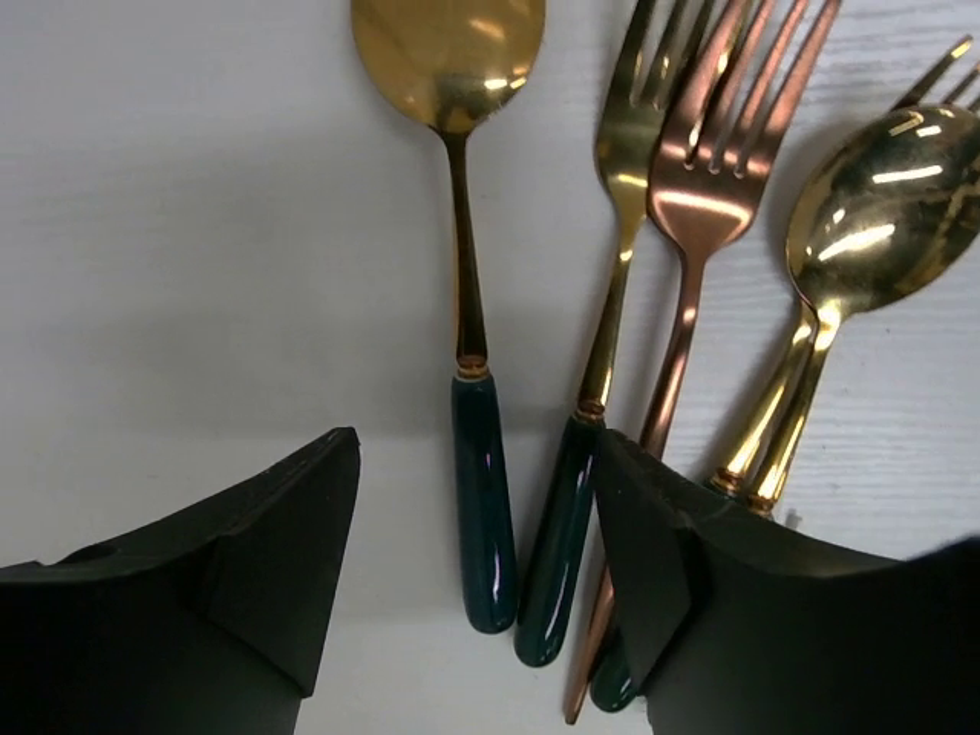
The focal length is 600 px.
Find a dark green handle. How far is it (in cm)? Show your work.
Pixel: (487, 559)
Endpoints: (458, 506), (509, 503)
Size in pixels = √((509 - 458)² + (506 - 503)²) = 51 px
Physical size ≈ 1.4 cm
Distance from the camera = focal length × physical size / size in pixels = 600 × 1.4 / 51 = 16.5 cm
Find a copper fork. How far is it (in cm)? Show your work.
Pixel: (712, 161)
Endpoints: (649, 189), (747, 228)
Size in pixels = √((747 - 649)² + (228 - 189)²) = 105 px
Physical size ≈ 2.5 cm
Distance from the camera = focal length × physical size / size in pixels = 600 × 2.5 / 105 = 14.3 cm
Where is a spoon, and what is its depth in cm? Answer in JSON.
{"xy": [447, 62], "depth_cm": 12.5}
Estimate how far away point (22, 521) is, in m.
0.179
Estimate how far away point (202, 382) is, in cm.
16.0
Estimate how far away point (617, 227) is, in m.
0.142
